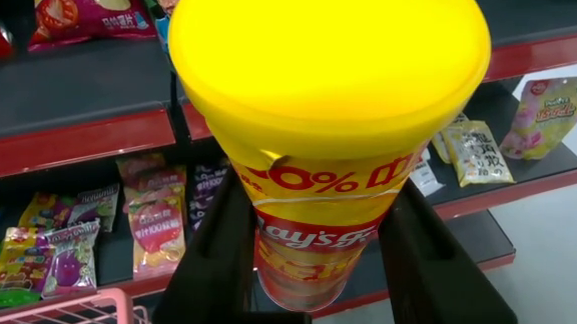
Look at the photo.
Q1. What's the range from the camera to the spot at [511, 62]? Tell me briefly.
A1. Somewhere near 40.6 cm.

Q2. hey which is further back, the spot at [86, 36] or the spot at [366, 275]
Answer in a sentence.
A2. That would be the spot at [366, 275].

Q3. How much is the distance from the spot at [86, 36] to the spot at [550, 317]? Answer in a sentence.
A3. It's about 149.0 cm.

